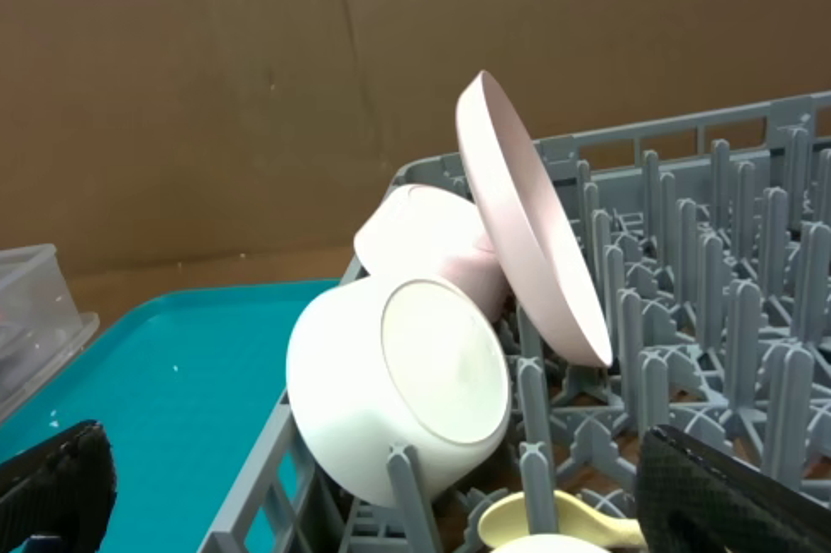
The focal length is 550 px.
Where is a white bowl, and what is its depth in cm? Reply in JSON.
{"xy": [398, 372], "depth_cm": 23.7}
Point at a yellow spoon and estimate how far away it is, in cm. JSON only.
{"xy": [608, 531], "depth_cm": 22.9}
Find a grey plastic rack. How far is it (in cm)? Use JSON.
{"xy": [703, 254], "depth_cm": 31.7}
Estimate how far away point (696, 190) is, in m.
0.487
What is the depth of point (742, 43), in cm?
48.0
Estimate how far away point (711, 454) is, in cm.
7.9
